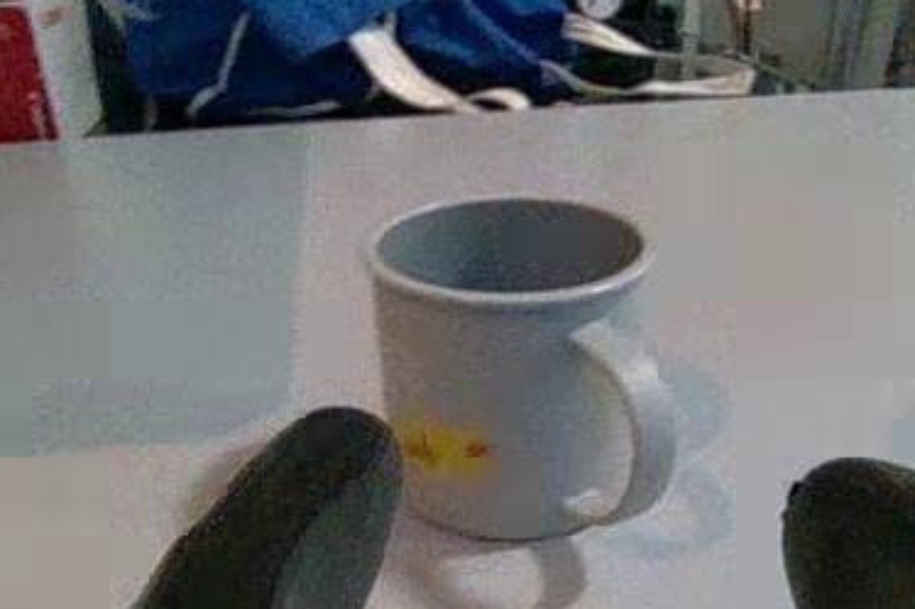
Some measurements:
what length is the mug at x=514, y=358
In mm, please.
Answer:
107 millimetres
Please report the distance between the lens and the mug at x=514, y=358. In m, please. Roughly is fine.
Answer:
0.25 metres
